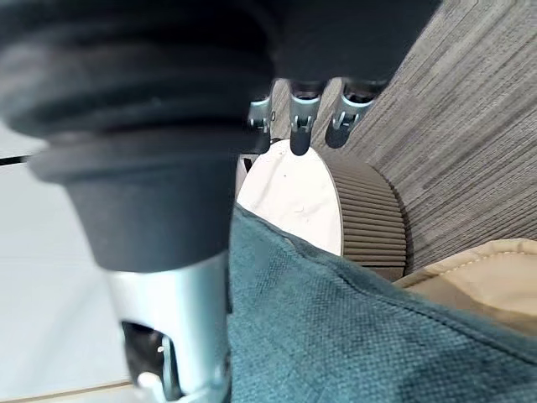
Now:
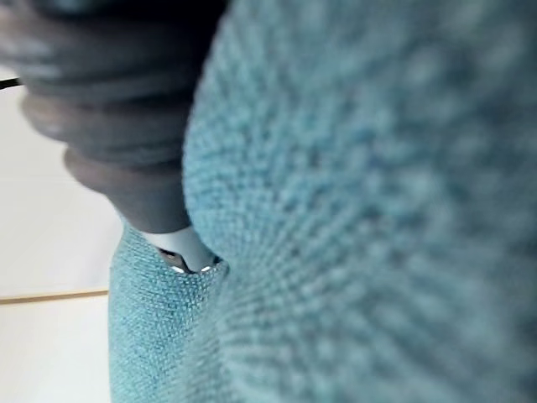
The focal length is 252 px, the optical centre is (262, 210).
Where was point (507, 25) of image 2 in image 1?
out of view
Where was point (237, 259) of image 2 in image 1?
out of view
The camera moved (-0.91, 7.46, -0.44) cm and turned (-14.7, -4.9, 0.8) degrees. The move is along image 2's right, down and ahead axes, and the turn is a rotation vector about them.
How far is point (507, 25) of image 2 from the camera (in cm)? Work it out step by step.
Same point in image 1: out of view, so can't triangulate
Depth by eye ≈ 2.8 cm
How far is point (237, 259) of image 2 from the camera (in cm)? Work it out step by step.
Same point in image 1: out of view, so can't triangulate
Depth by eye ≈ 5.0 cm
